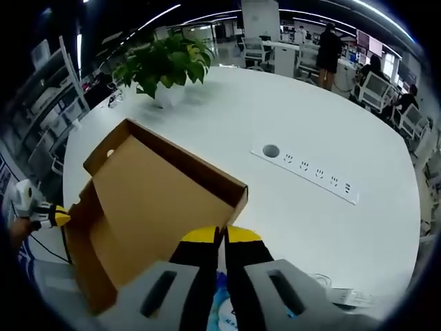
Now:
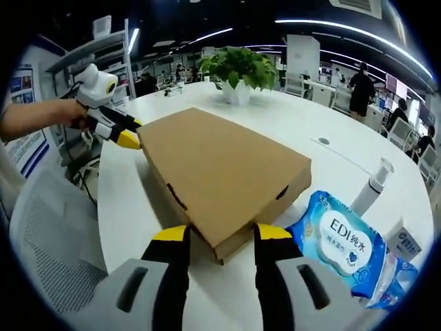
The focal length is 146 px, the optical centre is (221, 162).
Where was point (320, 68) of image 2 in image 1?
[282, 27]
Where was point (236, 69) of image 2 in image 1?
[155, 71]
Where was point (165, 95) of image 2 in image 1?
[109, 106]
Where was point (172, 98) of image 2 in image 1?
[113, 111]
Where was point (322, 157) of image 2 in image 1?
[261, 187]
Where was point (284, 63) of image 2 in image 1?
[241, 27]
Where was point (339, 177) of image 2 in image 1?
[279, 220]
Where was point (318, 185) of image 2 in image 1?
hidden
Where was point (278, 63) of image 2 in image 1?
[235, 28]
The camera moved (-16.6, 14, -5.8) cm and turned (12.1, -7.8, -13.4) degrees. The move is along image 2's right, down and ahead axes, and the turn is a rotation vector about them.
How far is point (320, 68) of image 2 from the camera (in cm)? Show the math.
In image 1: (282, 27)
Lens distortion: too large to triangulate
Estimated depth: about 356.2 cm
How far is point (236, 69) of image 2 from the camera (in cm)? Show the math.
In image 1: (155, 71)
Lens distortion: too large to triangulate
Estimated depth: about 52.1 cm
